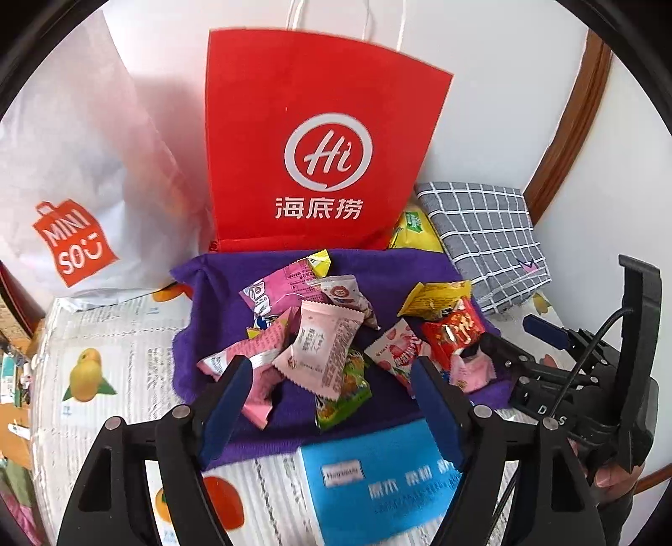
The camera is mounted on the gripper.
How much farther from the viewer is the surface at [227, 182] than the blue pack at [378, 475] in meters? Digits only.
0.074
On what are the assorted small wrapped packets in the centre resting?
On a purple cloth
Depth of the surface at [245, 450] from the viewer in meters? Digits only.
0.156
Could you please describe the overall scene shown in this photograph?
Colourful wrapped packets are gathered on a purple cloth, which lies on a light covering printed with fruit. A red paper bag and a white plastic bag stand behind them, with a folded checked fabric to the right and a blue pack in front. Black gripper arms with blue pads extend into the view from the lower edge, and another black device is visible at the right.
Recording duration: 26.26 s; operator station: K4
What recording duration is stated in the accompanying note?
26.26 s
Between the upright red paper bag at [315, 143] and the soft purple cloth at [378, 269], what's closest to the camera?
upright red paper bag
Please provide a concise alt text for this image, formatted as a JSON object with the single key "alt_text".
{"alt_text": "A robotic gripper reaches toward assorted wrapped snacks on a purple cloth, with shopping bags standing behind."}
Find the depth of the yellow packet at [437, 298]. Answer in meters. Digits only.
0.280
